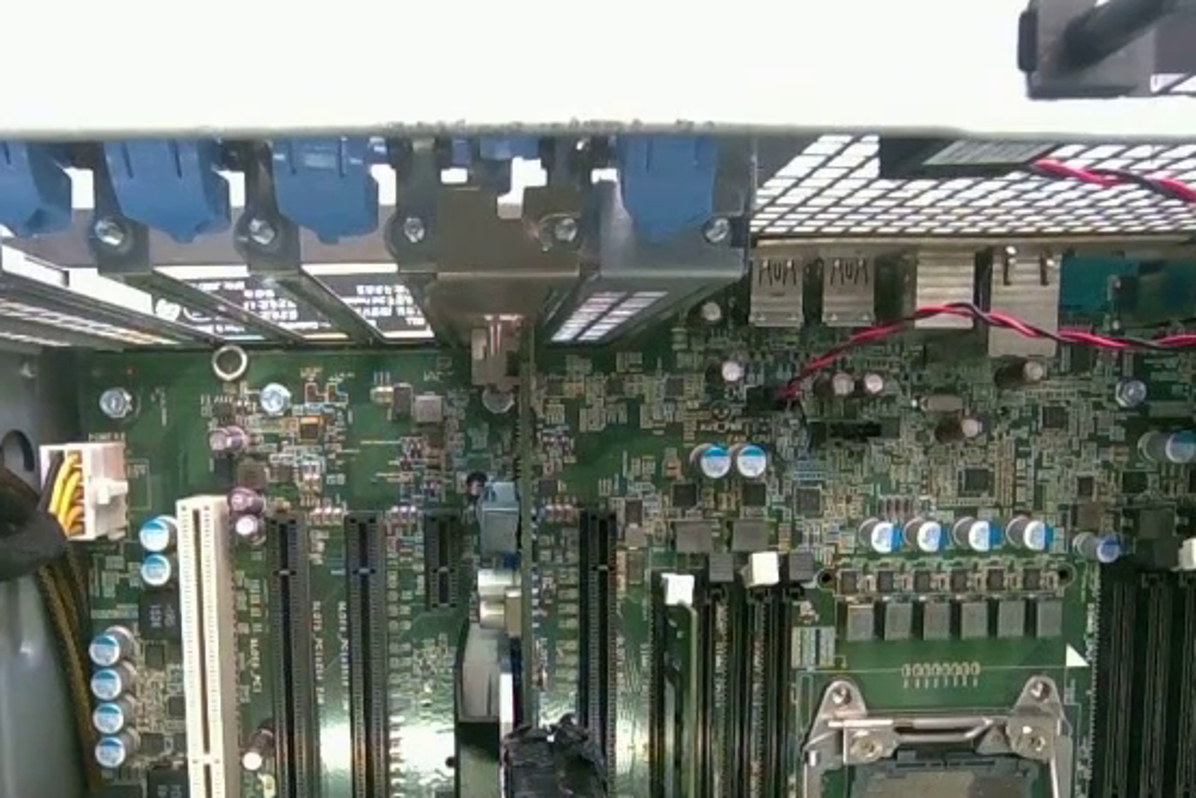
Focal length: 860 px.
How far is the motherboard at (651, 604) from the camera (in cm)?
23.3
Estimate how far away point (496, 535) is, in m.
0.165
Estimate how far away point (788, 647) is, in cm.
22.9
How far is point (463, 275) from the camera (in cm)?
11.3
